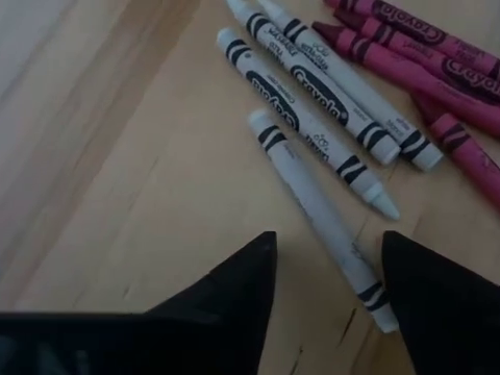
Prompt: Taking horizontal pixel position as a number rising toward the right, does the silvery-grey crayon @ (336, 238) score higher than the magenta crayon @ (416, 27)?
Response: No.

Prompt: If you spun the picture half a turn, which of the silvery-grey crayon @ (336, 238) or the magenta crayon @ (416, 27) would sit lower in the frame?
Response: The magenta crayon.

Prompt: Suppose the image were accidentally flipped horizontally. Would the silvery-grey crayon @ (336, 238) then show up to the right or left of the magenta crayon @ (416, 27)?
Response: Right.

